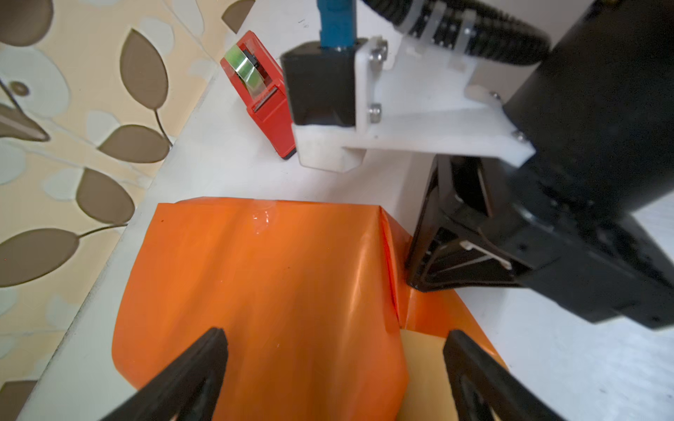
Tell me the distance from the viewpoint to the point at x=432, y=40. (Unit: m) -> 0.079
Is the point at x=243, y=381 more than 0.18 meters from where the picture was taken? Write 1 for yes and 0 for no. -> 0
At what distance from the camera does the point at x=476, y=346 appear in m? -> 0.080
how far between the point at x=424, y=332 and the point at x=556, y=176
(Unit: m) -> 0.120
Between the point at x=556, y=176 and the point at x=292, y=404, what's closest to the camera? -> point at x=556, y=176
